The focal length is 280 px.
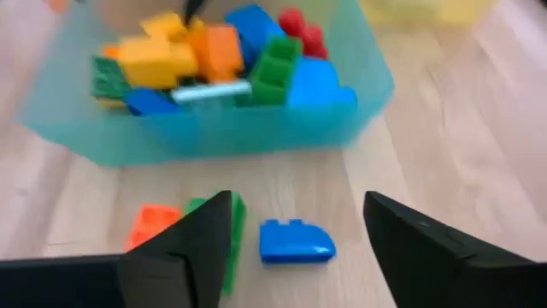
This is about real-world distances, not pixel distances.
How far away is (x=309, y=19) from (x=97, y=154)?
0.832 ft

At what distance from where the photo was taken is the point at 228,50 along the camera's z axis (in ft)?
0.774

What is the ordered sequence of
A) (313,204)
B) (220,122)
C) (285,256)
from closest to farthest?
(285,256), (220,122), (313,204)

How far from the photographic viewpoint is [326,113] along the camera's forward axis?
19.1 cm

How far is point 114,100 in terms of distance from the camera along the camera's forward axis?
23.8 cm

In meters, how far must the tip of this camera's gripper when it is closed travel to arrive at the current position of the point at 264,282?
0.101

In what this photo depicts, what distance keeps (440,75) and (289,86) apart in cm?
17.0

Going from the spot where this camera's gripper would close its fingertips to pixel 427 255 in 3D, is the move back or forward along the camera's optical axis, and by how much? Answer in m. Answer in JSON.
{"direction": "back", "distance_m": 0.039}

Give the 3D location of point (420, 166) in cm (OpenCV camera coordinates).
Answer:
(12.1, 0.7, 22.9)

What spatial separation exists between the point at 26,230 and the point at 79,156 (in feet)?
0.214

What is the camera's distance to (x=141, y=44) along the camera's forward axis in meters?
0.223

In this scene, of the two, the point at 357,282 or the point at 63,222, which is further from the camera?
the point at 63,222

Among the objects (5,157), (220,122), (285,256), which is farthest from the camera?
(5,157)

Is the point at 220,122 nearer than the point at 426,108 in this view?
Yes

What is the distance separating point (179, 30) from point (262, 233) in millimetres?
216

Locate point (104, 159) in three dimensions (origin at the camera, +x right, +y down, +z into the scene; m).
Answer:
(-0.135, 0.002, 0.218)

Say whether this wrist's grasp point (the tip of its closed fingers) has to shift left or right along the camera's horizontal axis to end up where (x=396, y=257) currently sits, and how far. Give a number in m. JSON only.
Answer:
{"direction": "right", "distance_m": 0.027}

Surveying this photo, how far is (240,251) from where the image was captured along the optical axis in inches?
7.68

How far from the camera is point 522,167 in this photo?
0.228m

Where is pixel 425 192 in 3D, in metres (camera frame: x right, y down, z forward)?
(0.118, 0.027, 0.217)

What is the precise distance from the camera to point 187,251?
62 millimetres

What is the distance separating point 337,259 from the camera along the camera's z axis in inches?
7.56

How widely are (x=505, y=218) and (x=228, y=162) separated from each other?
0.217m

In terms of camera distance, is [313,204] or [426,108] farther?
[426,108]

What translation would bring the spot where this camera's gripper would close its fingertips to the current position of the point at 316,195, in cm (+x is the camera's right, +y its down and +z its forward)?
(2.2, 1.1, 10.7)

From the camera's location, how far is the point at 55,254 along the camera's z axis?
0.637 feet

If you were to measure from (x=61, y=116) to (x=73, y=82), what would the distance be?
37mm
